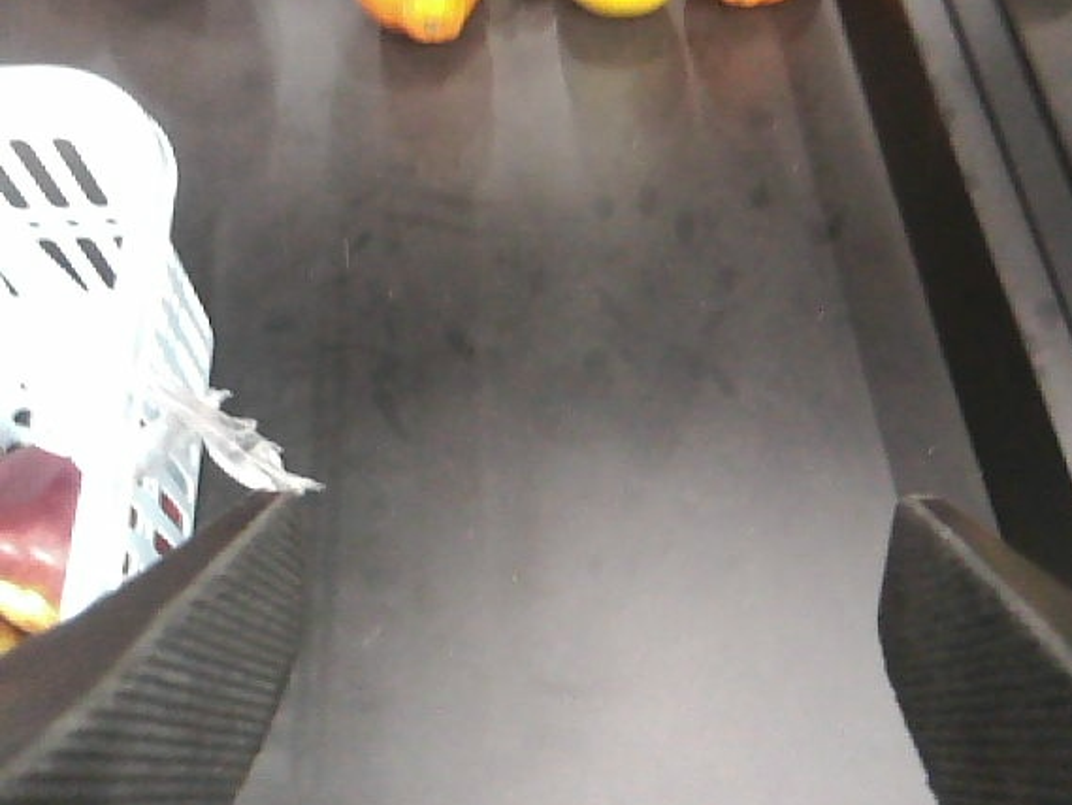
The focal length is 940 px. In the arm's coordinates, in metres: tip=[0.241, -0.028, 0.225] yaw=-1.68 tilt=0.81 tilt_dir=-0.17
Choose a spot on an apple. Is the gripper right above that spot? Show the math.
Apple: pixel (36, 538)
Going straight down, the gripper lands at: (543, 702)
Error right in the picture ≈ -0.189 m
Error up in the picture ≈ 0.049 m
Picture right, in the arm's axes = (cos(yaw), sin(yaw)) = (cos(-1.68), sin(-1.68)) = (-0.109, -0.994)
Picture up, in the arm's axes = (-sin(yaw), cos(yaw)) = (0.994, -0.109)
Move = error right × picture right + error up × picture up = -0.189 × (-0.109, -0.994) + 0.049 × (0.994, -0.109) = (0.069, 0.183) m
Target = tip + move = (0.241, -0.028) + (0.069, 0.183) = (0.310, 0.155) m
Length of the move = √(0.069² + 0.183²) = 0.196 m
Lined up (within 0.02 m)? 0.196 ≥ 0.02, so no
